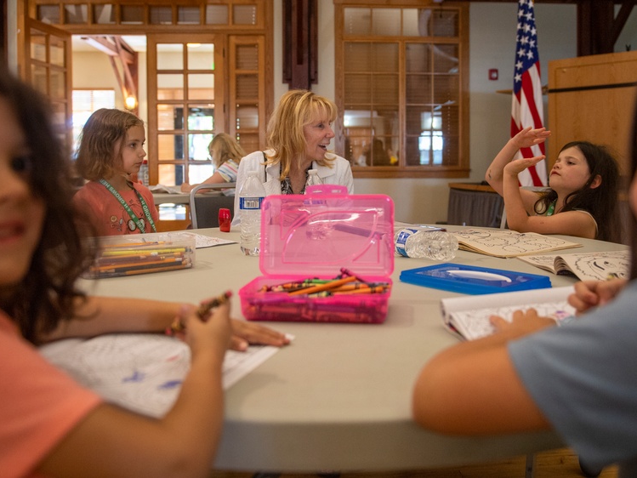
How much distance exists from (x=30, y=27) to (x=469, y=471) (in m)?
5.65

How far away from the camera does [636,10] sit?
6.53m

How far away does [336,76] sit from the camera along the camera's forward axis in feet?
20.3

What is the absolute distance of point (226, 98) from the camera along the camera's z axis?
619 centimetres

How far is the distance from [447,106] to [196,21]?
2803mm

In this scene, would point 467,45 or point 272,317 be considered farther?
point 467,45

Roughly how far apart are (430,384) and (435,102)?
609 centimetres

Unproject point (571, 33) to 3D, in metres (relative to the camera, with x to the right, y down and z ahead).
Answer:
(2.80, -2.27, 6.38)

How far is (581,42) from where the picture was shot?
5978 mm

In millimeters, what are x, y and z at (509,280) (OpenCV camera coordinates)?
(367, 79, 1110)

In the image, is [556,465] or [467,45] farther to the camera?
[467,45]

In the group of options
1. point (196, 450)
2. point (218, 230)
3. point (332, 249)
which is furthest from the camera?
point (218, 230)

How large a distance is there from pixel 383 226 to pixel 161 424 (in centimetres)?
79

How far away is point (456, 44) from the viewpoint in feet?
20.6

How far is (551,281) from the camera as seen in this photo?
3.83 ft

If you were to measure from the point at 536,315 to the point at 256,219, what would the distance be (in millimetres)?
969

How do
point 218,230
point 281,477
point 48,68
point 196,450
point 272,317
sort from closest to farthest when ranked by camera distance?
1. point 196,450
2. point 272,317
3. point 281,477
4. point 218,230
5. point 48,68

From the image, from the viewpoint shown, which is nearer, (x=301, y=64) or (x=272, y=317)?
(x=272, y=317)

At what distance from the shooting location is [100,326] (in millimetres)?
805

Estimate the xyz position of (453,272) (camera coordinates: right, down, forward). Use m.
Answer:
(0.28, 0.07, 1.20)

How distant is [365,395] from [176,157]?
7.26m

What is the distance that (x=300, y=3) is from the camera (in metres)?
6.02

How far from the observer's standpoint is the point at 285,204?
130 cm
